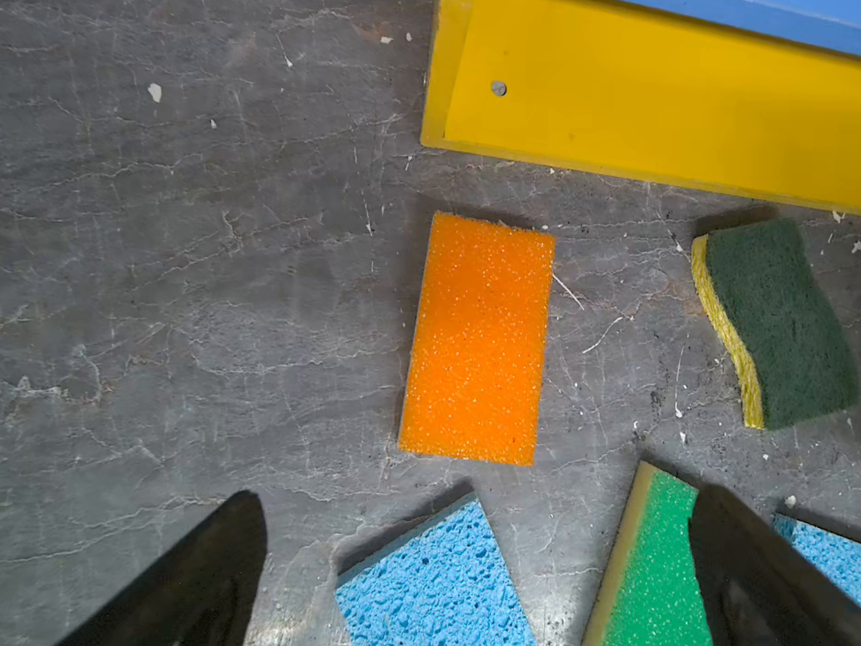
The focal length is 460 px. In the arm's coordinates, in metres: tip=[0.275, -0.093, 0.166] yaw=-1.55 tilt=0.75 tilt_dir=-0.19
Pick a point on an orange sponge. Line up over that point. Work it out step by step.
Orange sponge: at (475, 339)
Going straight down, the gripper lands at: (427, 446)
Error right in the picture ≈ 0.024 m
Error up in the picture ≈ 0.049 m
Picture right, in the arm's axes = (cos(yaw), sin(yaw)) = (cos(-1.55), sin(-1.55)) = (0.021, -1.000)
Picture up, in the arm's axes = (-sin(yaw), cos(yaw)) = (1.000, 0.021)
Move = error right × picture right + error up × picture up = 0.024 × (0.021, -1.000) + 0.049 × (1.000, 0.021) = (0.050, -0.023) m
Target = tip + move = (0.275, -0.093) + (0.050, -0.023) = (0.325, -0.116) m
Distance to move = √(0.050² + (-0.023)²) = 0.055 m
Lined up before the move (within 0.02 m)? 0.055 ≥ 0.02, so no
